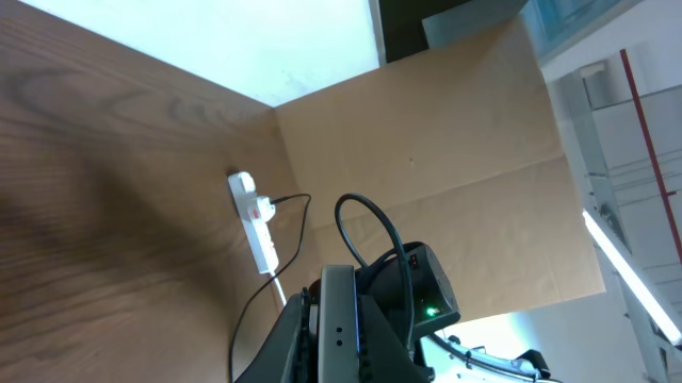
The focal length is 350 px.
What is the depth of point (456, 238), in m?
1.041
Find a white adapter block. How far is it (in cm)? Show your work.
Pixel: (254, 206)
Endpoints: (242, 172), (276, 267)
Size in pixels = sqrt((276 - 242)^2 + (267 - 172)^2) = 101 px
Physical size ≈ 21.1 cm
Depth = focal length * physical size / size in pixels = 350 * 21.1 / 101 = 73.1 cm
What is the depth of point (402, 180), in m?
1.064
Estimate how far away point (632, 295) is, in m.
2.793
